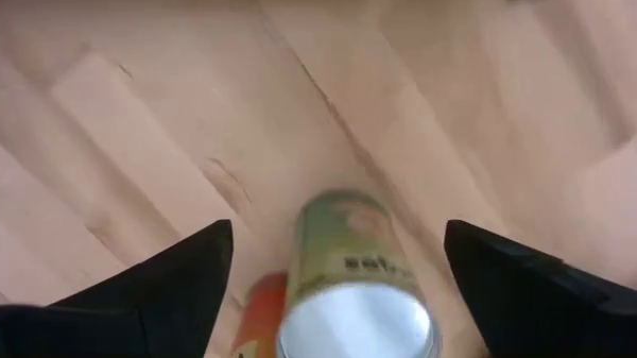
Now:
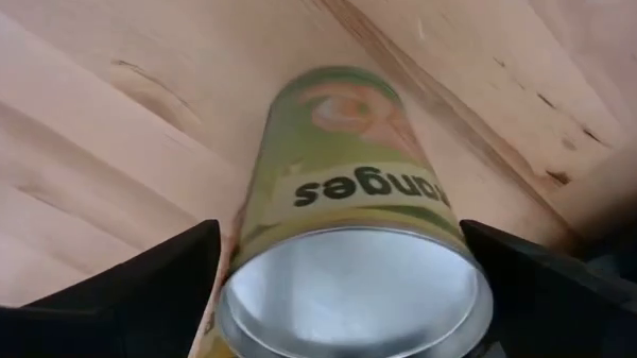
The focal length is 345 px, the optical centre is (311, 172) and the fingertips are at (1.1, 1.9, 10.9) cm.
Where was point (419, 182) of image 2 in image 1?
[406, 272]
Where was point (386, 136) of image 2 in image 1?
[388, 241]
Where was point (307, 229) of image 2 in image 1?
[351, 283]
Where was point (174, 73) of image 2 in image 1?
[247, 174]
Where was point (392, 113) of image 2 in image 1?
[389, 228]
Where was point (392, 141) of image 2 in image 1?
[391, 244]
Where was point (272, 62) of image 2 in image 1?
[311, 178]
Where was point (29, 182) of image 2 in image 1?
[100, 226]
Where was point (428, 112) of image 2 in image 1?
[407, 232]
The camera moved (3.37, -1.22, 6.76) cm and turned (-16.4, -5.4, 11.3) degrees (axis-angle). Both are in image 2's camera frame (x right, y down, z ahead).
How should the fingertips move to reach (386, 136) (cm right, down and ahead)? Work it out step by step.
Same point in image 1: (388, 241)
Lens distortion: small
With the camera's turn undone = (388, 241) rotated by (16.4, 5.4, -11.3) degrees = (425, 122)
Shift in x = 425 - 386 = 39 px
Pixels from centre = 425 - 311 = 114 px
Depth = (focal length × move right - pixels from centre × move ahead) / shift = (345 × 3.37 - 114 × 6.76) / 39 = (1162.65 - 770.64) / 39 = 392.01 / 39 = 10.1 cm
Right of the camera = (x - centre x) × depth / focal length = (386 - 311) × 10.1 / 345 = 2.2 cm
Down from the camera = (y - centre y) × depth / focal length = (136 - 172) × 10.1 / 345 = -1.1 cm
Offset = (right, down, depth) - fingertips = (2.2, -1.1, 10.1) - (1.1, 1.9, 10.9) = (1.1, -3.0, -0.8) cm
Between the fingers? no
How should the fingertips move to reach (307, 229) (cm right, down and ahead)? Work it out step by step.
Same point in image 1: (351, 283)
Lens distortion: small
With the camera's turn undone = (351, 283) rotated by (16.4, 5.4, -11.3) degrees = (393, 169)
Shift in x = 393 - 307 = 86 px
Pixels from centre = 393 - 311 = 82 px
Depth = (focal length × move right - pixels from centre × move ahead) / shift = (345 × 3.37 - 82 × 6.76) / 86 = (1162.65 - 554.32) / 86 = 608.33 / 86 = 7.1 cm
Right of the camera = (x - centre x) × depth / focal length = (307 - 311) × 7.1 / 345 = -0.1 cm
Down from the camera = (y - centre y) × depth / focal length = (229 - 172) × 7.1 / 345 = 1.2 cm
Offset = (right, down, depth) - fingertips = (-0.1, 1.2, 7.1) - (1.1, 1.9, 10.9) = (-1.2, -0.7, -3.8) cm
Between the fingers? no
